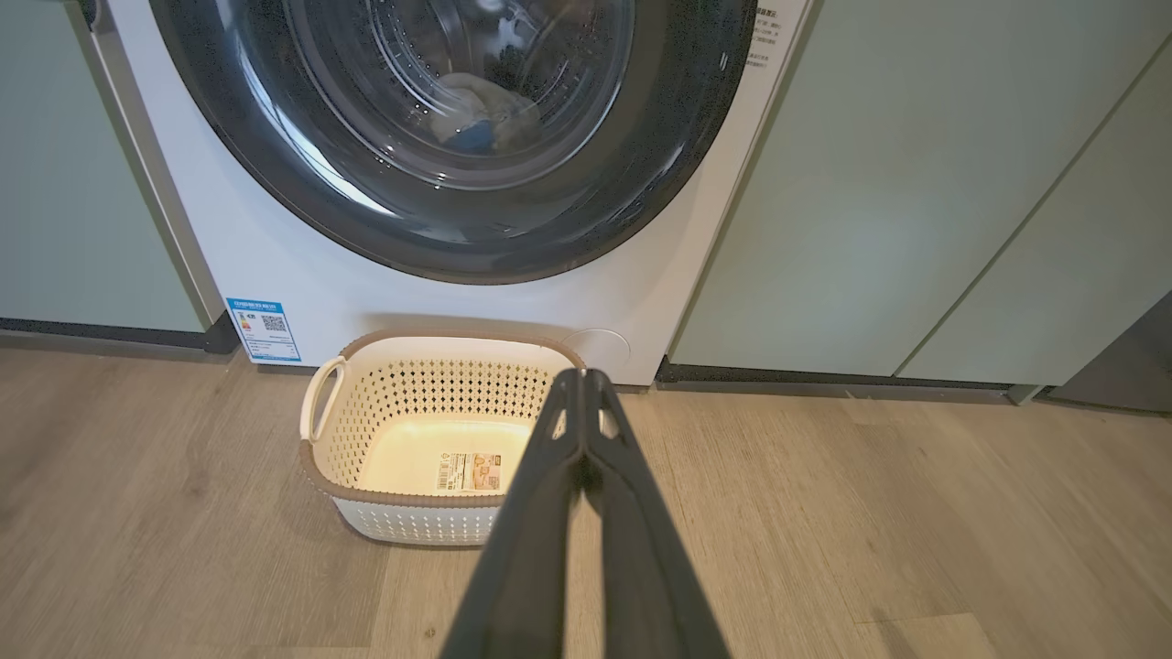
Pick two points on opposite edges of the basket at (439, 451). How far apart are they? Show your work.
Physical size: about 23.7 cm
Opposite edges: (436, 543), (443, 336)
Apparent size = sqrt((443 - 436)^2 + (543 - 336)^2) = 207 px
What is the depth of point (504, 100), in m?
0.433
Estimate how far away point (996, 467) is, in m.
0.746
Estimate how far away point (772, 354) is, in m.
0.692
